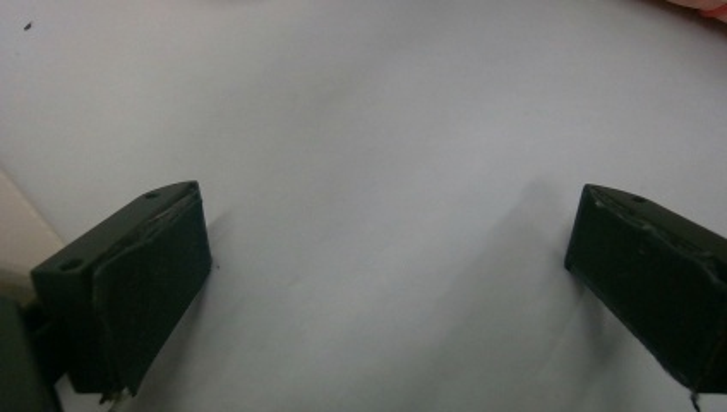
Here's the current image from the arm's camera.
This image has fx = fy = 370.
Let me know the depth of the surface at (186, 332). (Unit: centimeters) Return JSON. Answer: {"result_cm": 9.0}
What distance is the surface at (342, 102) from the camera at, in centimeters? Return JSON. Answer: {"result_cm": 11.8}
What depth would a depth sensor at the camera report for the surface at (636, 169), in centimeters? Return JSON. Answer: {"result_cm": 11.3}
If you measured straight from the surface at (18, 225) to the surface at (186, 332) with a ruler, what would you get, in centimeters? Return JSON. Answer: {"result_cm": 5.2}
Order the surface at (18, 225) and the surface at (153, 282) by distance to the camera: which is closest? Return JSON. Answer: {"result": "surface at (153, 282)"}
